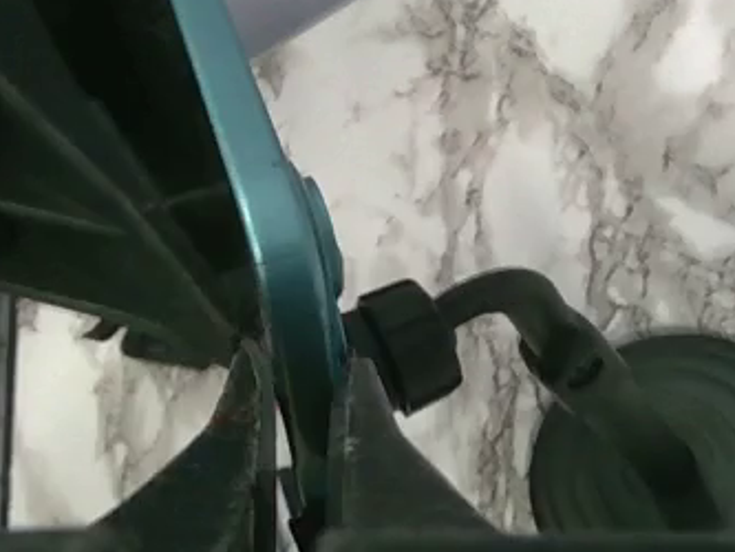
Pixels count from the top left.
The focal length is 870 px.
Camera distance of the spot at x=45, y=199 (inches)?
7.6 inches
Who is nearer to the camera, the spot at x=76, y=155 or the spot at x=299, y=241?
The spot at x=299, y=241
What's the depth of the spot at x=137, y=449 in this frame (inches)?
18.9 inches
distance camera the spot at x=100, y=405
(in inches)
20.1 inches
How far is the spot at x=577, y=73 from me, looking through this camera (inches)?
16.8 inches
